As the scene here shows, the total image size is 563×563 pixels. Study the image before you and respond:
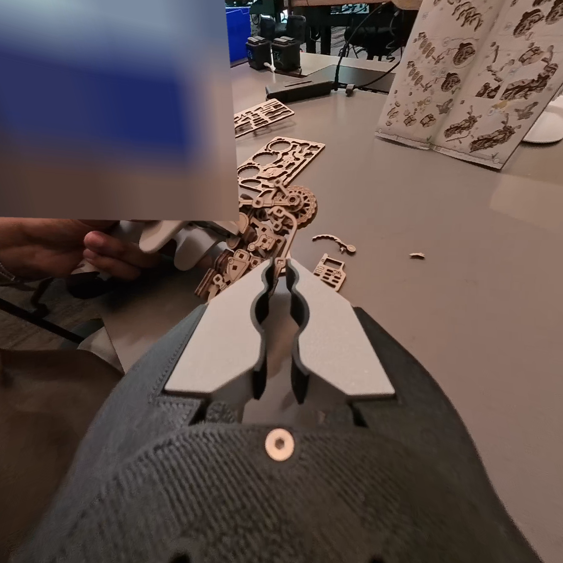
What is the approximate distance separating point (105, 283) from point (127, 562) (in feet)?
0.745

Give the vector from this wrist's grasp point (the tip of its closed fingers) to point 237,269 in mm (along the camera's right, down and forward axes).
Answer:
(-31, 6, 12)

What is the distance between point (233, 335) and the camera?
0.266 ft

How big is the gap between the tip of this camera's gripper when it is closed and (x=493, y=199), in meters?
0.259

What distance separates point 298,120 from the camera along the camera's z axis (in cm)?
42.9

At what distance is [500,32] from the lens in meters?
0.247

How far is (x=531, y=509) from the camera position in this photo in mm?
119

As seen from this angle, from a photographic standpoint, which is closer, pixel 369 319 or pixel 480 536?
pixel 480 536

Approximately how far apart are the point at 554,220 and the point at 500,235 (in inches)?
2.23

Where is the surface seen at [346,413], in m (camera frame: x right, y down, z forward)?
(0.016, 0.033, 0.059)

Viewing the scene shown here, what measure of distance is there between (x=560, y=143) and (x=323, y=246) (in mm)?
344

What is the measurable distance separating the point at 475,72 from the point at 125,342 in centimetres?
46.3

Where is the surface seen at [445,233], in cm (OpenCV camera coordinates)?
(16.2, -4.7, 23.3)

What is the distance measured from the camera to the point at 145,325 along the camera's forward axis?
208 millimetres

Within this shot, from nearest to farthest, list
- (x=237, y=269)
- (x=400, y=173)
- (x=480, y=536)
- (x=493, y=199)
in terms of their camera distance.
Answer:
(x=480, y=536) < (x=237, y=269) < (x=493, y=199) < (x=400, y=173)

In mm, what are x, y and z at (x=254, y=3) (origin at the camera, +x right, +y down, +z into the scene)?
(-218, -2286, 1944)

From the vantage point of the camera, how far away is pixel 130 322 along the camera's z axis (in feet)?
0.697

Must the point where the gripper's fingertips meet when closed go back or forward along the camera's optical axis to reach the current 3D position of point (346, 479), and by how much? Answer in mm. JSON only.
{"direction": "back", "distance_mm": 108}

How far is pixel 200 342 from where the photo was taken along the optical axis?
0.257 ft

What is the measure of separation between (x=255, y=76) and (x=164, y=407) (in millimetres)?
802

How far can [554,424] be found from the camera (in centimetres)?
13.7

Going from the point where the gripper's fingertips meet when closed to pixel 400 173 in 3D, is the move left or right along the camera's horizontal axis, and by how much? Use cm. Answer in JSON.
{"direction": "right", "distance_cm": 15.2}

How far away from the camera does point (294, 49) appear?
58.1 centimetres

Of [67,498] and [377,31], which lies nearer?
[67,498]

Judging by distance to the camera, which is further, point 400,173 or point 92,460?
point 400,173

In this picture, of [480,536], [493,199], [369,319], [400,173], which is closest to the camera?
[480,536]

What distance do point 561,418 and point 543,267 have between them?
0.123 meters
